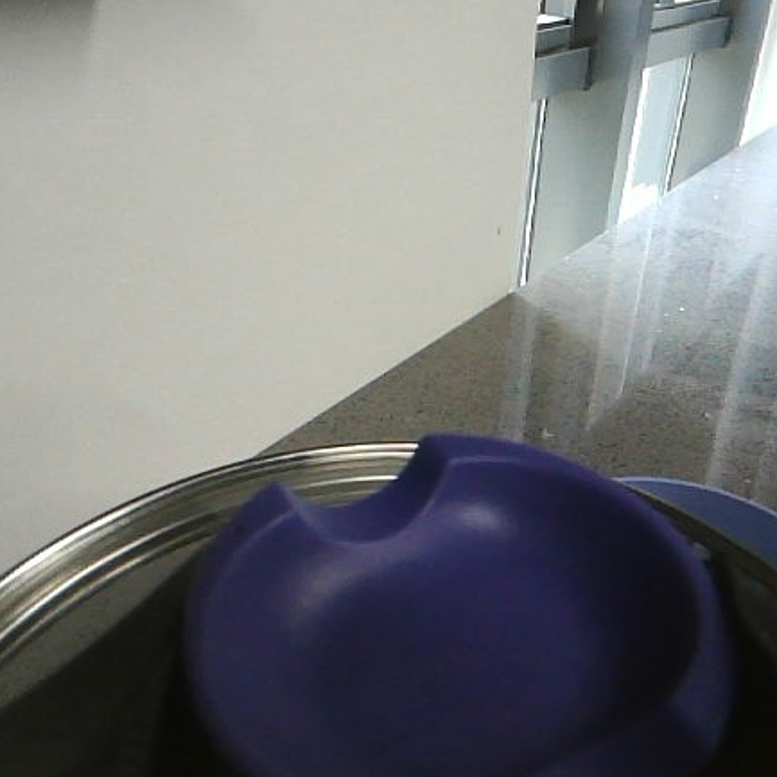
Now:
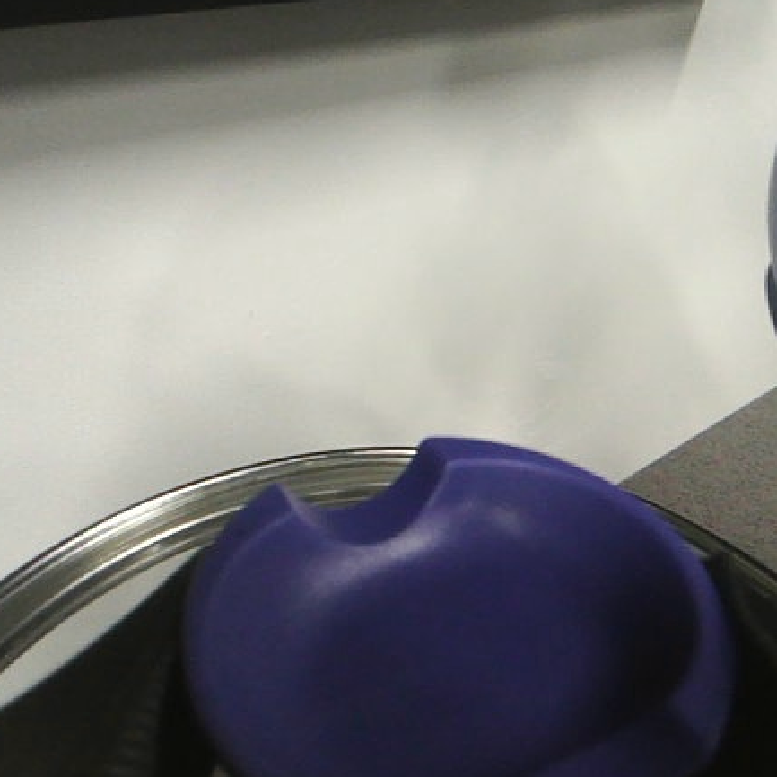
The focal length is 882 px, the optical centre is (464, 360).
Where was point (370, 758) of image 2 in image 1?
on the gripper
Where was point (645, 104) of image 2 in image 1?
[27, 69]
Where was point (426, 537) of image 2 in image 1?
moved
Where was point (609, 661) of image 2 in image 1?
on the gripper
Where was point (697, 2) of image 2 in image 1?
out of view
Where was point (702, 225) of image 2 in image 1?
[173, 226]
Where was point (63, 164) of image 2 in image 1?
out of view
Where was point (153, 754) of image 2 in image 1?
on the gripper
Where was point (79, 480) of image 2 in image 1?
out of view
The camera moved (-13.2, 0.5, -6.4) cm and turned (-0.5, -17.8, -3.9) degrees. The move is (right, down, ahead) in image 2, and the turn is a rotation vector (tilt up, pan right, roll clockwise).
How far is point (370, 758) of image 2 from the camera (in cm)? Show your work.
Match in image 1: it moves with the camera, so can't triangulate
Depth ~ 8.3 cm
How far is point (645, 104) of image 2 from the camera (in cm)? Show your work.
Match in image 1: (27, 69)
Lens distortion: small
With the camera's turn undone = (27, 69) rotated by (0.5, 17.8, 3.9) degrees = (349, 70)
Parallax in x = 349 - 645 = -296 px
Pixels from centre = 349 - 464 = -115 px
Depth = (focal length * move right - pixels from centre * move ahead) / parallax = (882 * (-13.2) - (-115) * (-6.4)) / (-296) = (-11642.4 - 736) / (-296) = -12378.4 / (-296) = 41.8 cm
